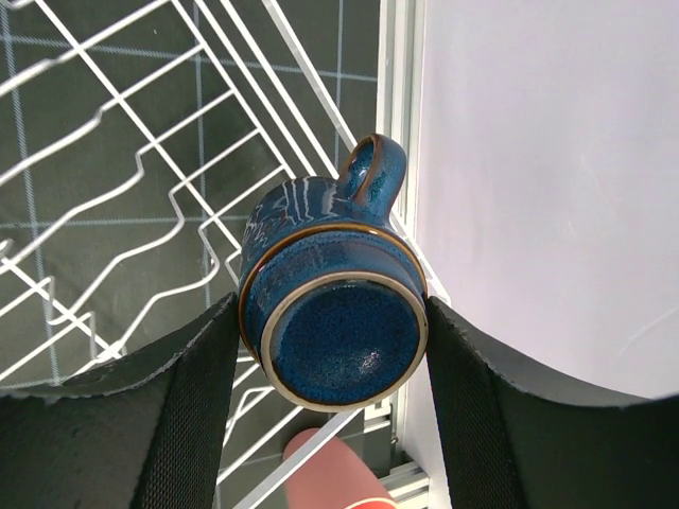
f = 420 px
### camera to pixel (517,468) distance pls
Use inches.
That's 2.8 inches.

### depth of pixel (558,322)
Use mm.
Close to 279 millimeters.

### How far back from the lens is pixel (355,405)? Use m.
0.133 meters.

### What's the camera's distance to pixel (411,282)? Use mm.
The depth is 125 millimeters.

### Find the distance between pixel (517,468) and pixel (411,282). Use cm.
roughly 6.2 centimeters

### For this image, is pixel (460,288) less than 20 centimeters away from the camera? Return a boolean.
false

